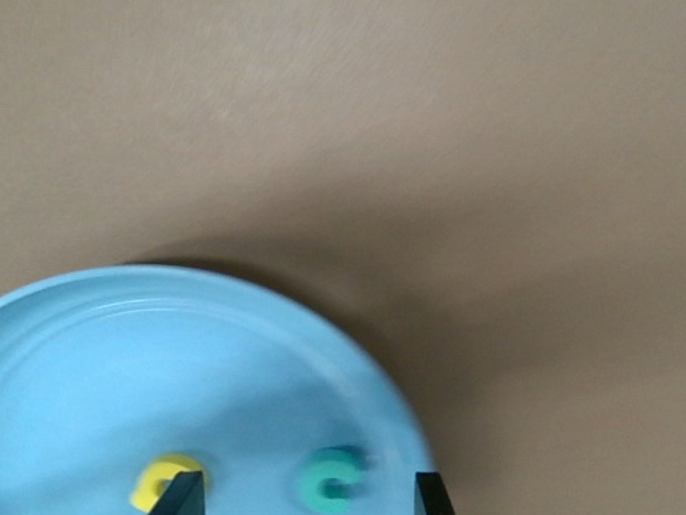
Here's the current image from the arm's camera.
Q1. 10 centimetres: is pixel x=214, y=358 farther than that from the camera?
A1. Yes

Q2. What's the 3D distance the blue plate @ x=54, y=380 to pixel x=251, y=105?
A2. 12 centimetres

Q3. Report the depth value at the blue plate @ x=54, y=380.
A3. 20 centimetres

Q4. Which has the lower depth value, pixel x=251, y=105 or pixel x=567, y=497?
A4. Pixel x=251, y=105

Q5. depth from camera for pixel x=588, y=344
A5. 21 centimetres

